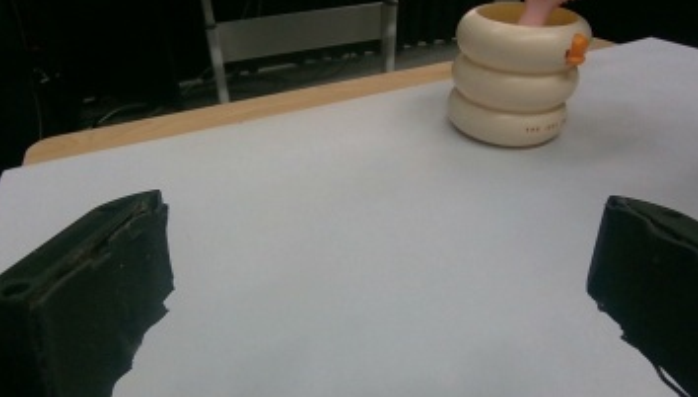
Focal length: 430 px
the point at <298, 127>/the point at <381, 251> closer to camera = point at <381, 251>
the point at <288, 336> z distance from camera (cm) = 22
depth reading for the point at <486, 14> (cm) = 36
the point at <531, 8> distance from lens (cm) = 34
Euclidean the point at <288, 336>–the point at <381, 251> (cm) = 8
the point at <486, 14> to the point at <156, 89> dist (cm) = 156
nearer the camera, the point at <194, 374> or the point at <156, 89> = point at <194, 374>
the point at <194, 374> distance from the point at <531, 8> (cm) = 34
